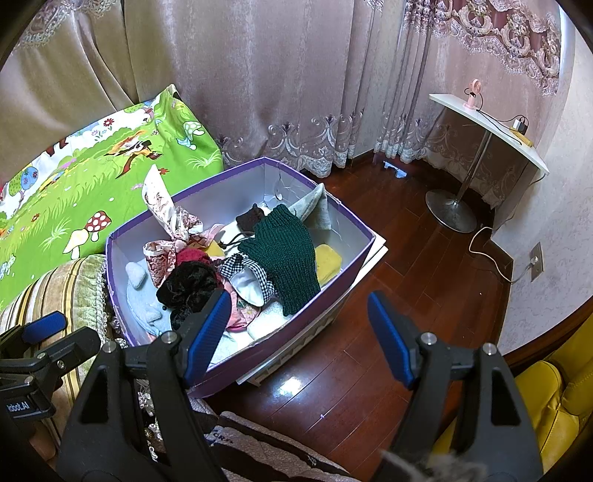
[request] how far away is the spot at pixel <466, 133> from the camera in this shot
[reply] 116.4 centimeters
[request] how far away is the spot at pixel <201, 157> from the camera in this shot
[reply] 38.7 centimeters
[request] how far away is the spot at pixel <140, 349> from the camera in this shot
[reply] 6.4 centimeters
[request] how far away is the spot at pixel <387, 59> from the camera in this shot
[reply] 101.0 centimeters
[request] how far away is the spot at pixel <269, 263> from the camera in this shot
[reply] 27.2 centimeters
